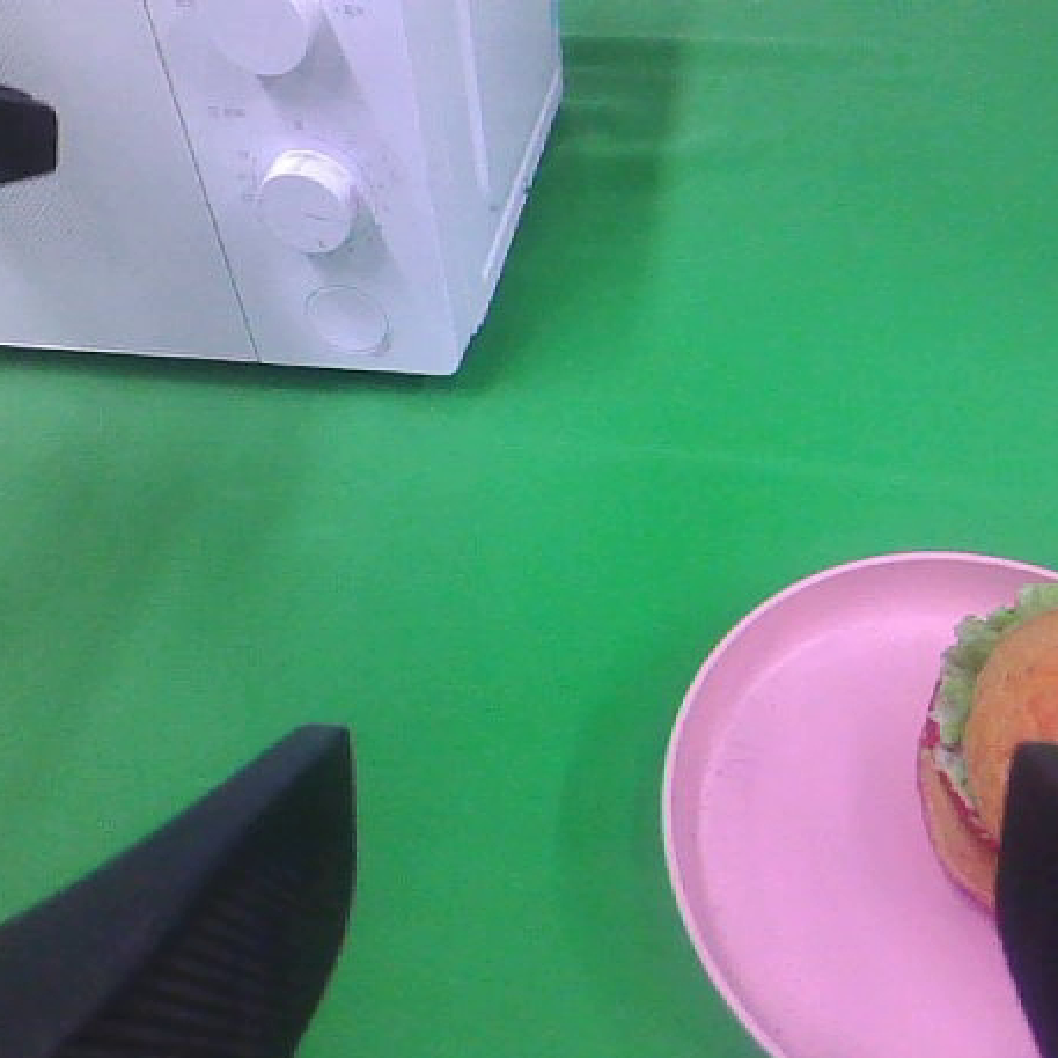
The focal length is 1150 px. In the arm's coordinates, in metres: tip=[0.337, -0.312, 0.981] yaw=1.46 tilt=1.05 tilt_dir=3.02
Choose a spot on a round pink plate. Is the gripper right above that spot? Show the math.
Round pink plate: at (806, 811)
Going straight down, the gripper lands: below the image
Gap right in the image ≈ 0.050 m
Gap up in the image ≈ 0.113 m
Image right, in the arm's axes = (cos(yaw), sin(yaw)) = (cos(1.46), sin(1.46)) = (0.111, 0.994)
Image up, in the arm's axes = (-sin(yaw), cos(yaw)) = (-0.994, 0.111)
Move = gap right · image right + gap up · image up = 0.050 · (0.111, 0.994) + 0.113 · (-0.994, 0.111) = (-0.107, 0.062) m
New position = tip + move = (0.337, -0.312) + (-0.107, 0.062) = (0.230, -0.250) m
Distance to move = √((-0.107)² + 0.062²) = 0.124 m
Lined up (within 0.02 m)? 0.124 ≥ 0.02, so no
